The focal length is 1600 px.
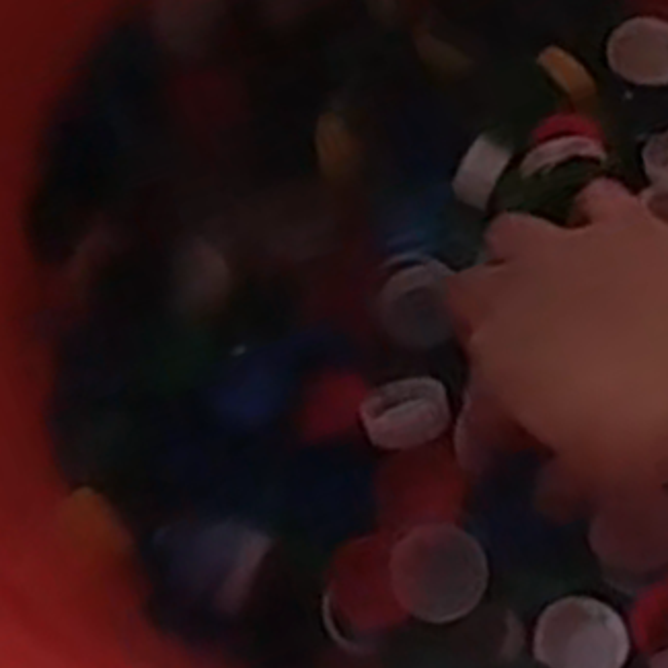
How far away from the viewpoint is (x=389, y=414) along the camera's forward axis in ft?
1.82

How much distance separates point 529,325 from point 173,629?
0.17m

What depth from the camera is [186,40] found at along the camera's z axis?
1.982 ft

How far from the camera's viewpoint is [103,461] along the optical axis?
56.1cm

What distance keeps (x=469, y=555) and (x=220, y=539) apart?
86mm

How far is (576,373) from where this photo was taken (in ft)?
1.44

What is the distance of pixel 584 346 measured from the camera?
433 mm

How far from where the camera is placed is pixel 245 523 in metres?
0.55

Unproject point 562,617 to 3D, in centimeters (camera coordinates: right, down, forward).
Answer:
(7.4, 9.2, 52.2)

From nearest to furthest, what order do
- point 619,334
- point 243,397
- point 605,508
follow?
1. point 619,334
2. point 605,508
3. point 243,397

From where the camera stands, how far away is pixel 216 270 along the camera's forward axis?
1.931ft

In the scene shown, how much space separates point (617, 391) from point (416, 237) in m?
0.17

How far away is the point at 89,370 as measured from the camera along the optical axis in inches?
22.37

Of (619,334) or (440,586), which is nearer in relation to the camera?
(619,334)

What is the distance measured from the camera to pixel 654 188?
0.56 meters

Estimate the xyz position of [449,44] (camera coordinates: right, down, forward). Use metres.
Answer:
(0.044, -0.111, 0.610)

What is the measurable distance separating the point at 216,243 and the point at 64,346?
6.7 cm

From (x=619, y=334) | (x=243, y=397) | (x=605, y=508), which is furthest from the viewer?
(x=243, y=397)

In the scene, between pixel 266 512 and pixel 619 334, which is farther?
pixel 266 512

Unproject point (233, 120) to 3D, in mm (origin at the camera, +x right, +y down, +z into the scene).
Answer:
(-38, -80, 603)

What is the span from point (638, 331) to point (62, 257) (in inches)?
9.33

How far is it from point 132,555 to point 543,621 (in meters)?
0.14
